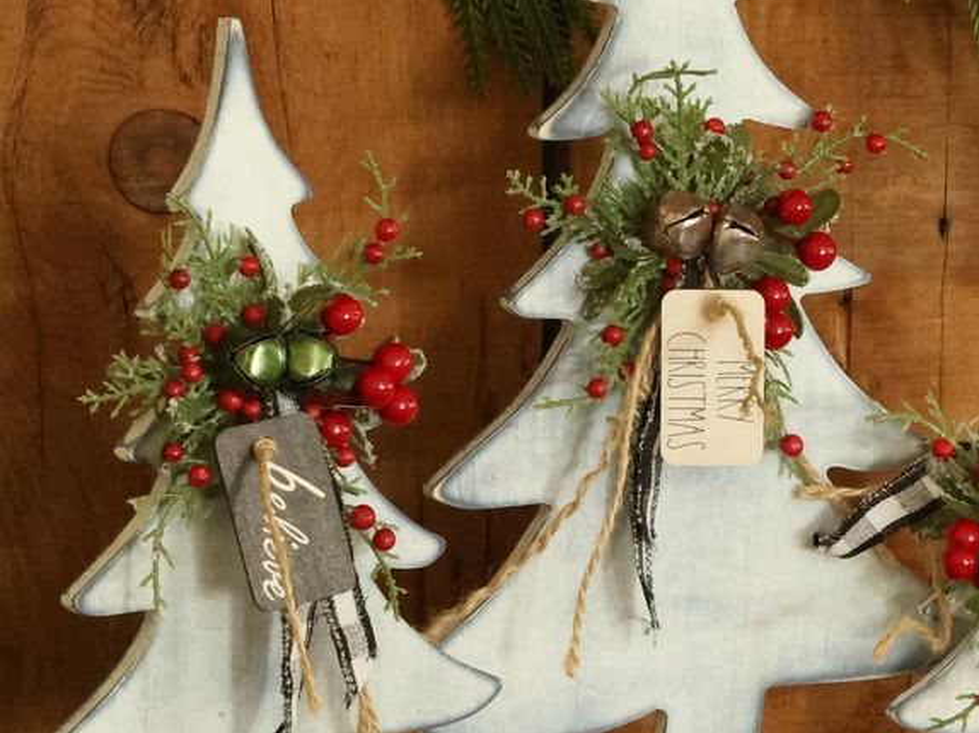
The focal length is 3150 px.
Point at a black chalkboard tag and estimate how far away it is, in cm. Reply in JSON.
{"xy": [290, 508], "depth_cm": 111.7}
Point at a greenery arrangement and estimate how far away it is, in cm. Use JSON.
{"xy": [263, 365], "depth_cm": 111.3}
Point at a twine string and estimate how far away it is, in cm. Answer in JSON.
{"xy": [283, 563], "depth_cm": 110.3}
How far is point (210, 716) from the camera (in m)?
1.131
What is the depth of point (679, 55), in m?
1.212
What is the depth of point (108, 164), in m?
1.241
